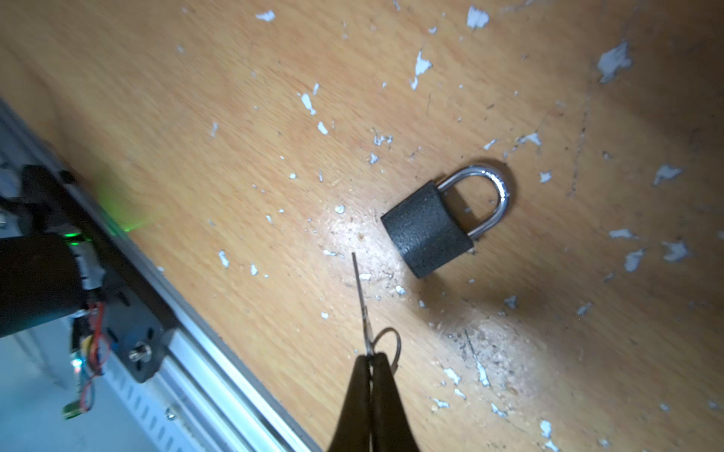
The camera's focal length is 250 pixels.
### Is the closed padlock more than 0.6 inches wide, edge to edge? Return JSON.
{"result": true}

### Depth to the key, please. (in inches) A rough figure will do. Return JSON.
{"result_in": 5}

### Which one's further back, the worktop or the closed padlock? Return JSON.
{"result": "worktop"}

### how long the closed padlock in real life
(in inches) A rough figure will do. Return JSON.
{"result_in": 2}

